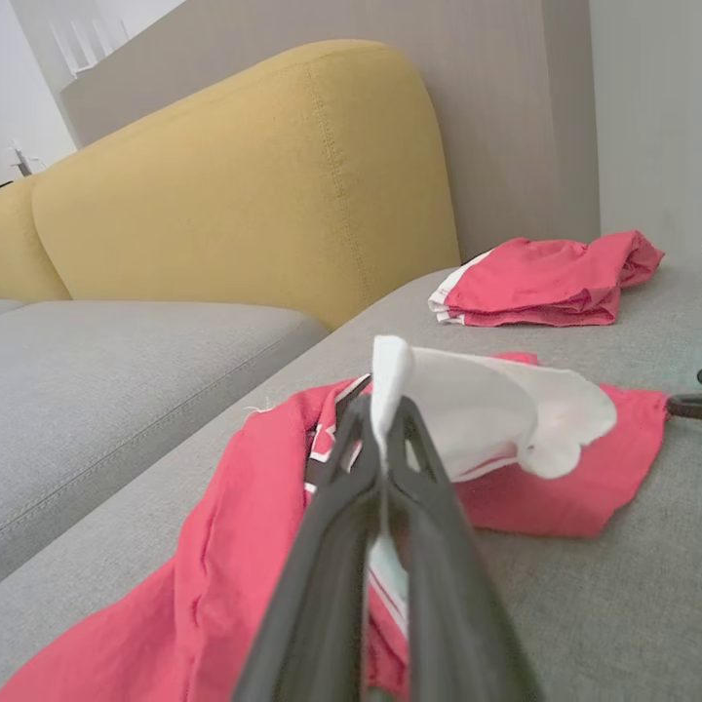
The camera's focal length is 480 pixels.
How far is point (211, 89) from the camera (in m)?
0.760
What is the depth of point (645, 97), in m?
0.842
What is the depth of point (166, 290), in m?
0.996
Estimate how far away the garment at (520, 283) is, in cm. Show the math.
Physical size ≈ 18.3 cm
Opposite edges: (435, 289), (651, 276)
Apparent size = √((651 − 435)² + (289 − 276)²) = 216 px
Depth = focal length × physical size ÷ apparent size = 480 × 18.3 ÷ 216 = 40.7 cm
